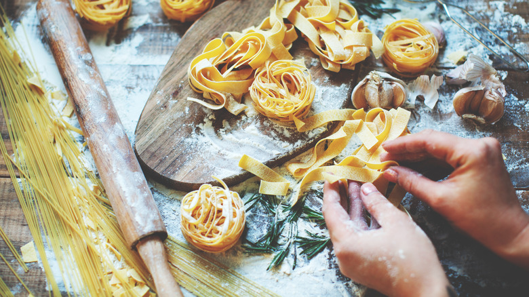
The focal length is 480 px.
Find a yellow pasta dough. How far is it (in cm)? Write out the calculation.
Position in the image: (212, 218)
Edge pixels: (213, 177), (216, 252)
Apparent size = √((216 − 213)² + (252 − 177)²) = 75 px
Physical size ≈ 6.3 cm
Depth = focal length × physical size / apparent size = 480 × 6.3 / 75 = 40.3 cm
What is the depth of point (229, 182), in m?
0.432
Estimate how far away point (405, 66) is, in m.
0.475
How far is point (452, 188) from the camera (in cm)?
37.3
